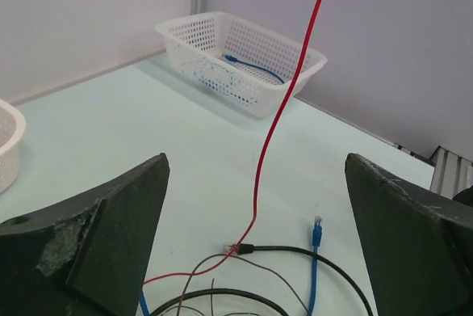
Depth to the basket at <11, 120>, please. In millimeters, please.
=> 435 mm
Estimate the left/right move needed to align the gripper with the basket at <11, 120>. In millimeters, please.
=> 342 mm left
